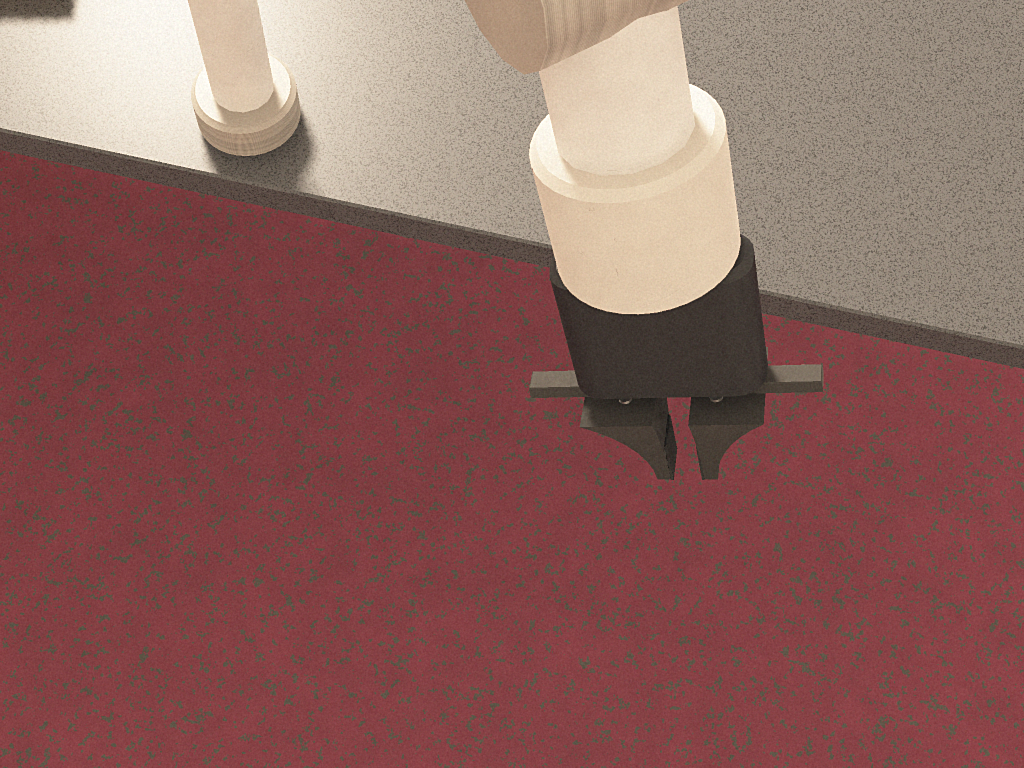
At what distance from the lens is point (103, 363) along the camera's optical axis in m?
1.868

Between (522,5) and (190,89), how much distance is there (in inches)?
29.20

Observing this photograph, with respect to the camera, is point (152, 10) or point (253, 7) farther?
point (152, 10)

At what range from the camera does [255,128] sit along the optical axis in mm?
1023

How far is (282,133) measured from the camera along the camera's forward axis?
41.08 inches

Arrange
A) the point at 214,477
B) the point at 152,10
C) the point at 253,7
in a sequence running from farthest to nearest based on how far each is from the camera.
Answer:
the point at 214,477 > the point at 152,10 > the point at 253,7

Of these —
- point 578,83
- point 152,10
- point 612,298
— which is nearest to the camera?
point 578,83

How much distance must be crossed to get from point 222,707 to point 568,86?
138.1 centimetres

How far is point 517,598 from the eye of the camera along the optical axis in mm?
1740

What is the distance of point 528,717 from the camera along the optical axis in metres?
1.676

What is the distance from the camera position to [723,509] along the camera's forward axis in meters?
1.797

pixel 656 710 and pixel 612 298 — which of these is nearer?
pixel 612 298

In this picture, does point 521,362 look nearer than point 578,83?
No

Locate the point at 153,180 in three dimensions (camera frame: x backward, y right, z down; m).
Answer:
(-1.070, -0.268, -0.152)

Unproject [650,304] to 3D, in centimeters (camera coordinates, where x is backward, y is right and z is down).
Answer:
(-46.8, 4.5, -2.6)

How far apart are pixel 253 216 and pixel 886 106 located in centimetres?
109.5

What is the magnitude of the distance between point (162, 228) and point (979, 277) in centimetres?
125.0

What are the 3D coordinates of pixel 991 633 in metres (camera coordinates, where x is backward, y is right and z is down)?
(-1.734, 0.580, 0.302)

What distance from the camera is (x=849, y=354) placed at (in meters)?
1.899

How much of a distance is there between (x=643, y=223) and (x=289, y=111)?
0.642 meters

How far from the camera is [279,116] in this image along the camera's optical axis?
1.029m

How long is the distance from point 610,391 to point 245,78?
558 mm

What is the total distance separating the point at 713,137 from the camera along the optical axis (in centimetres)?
44.4
